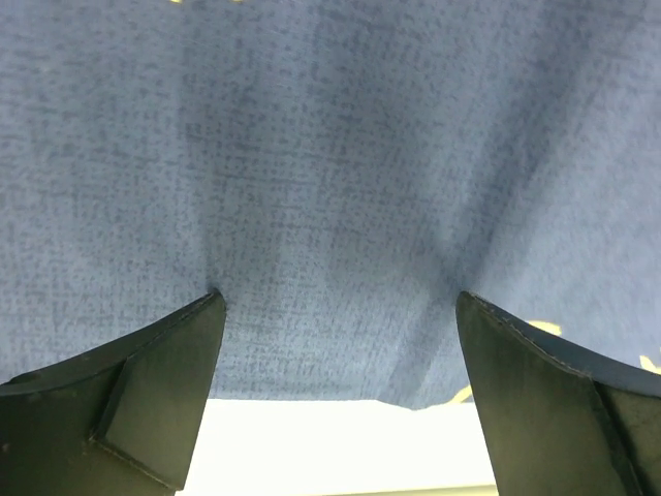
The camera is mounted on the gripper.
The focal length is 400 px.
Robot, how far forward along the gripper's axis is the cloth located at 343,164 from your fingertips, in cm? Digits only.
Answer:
1.7
